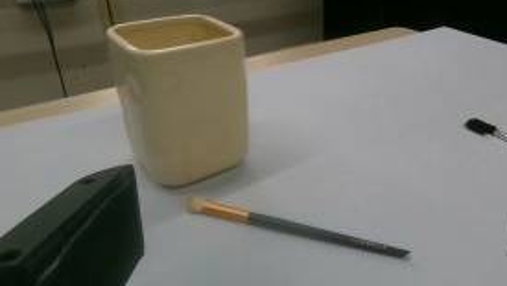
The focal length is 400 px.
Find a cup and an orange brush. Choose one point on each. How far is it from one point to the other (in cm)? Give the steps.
Cup: pixel (181, 102), depth ≈ 27.2 cm
Orange brush: pixel (294, 226), depth ≈ 27.1 cm
Offset across the image ≈ 11.3 cm
Depth offset = 27.2 - 27.1 = 0.1 cm
Total distance = √(offset across the image² + depth offset²) = √(11.3² + 0.1²) = 11.3 cm
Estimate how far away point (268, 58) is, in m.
0.626
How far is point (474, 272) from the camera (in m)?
0.244
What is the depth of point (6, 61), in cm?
123.7
